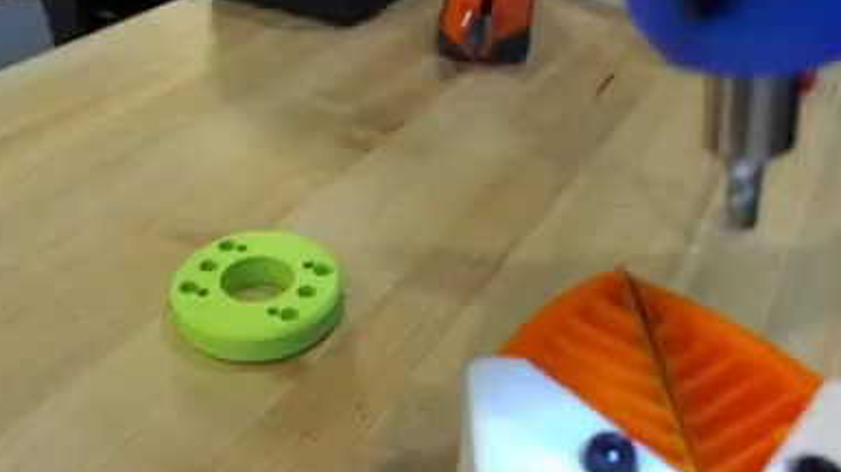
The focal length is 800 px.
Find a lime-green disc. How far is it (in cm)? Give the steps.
Pixel: (256, 285)
Edge pixels: (171, 297), (341, 297)
Size in pixels = 341 - 171 = 170 px
Actual size ≈ 8.6 cm
Distance from the camera = focal length × actual size / size in pixels = 800 × 8.6 / 170 = 40.5 cm
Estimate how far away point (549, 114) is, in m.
0.625
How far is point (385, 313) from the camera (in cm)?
43.1
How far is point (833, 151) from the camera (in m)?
0.602
